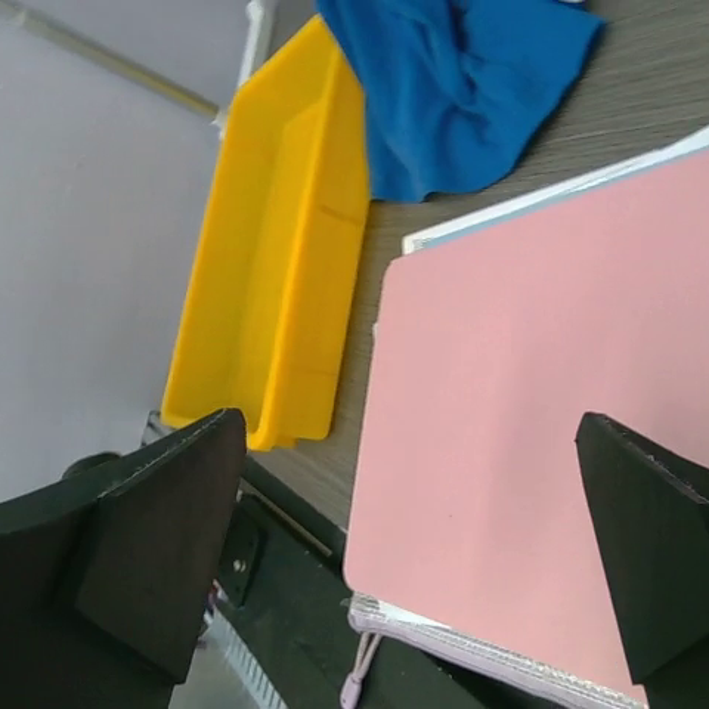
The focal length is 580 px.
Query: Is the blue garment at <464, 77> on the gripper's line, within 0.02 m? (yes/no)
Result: no
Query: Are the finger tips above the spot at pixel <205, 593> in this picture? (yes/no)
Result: yes
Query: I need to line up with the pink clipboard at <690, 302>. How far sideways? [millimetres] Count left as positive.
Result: -111
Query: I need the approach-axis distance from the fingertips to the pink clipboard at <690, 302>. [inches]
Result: 3.2
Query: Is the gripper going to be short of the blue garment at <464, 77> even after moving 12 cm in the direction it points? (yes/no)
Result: yes
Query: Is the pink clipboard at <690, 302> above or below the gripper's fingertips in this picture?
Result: above
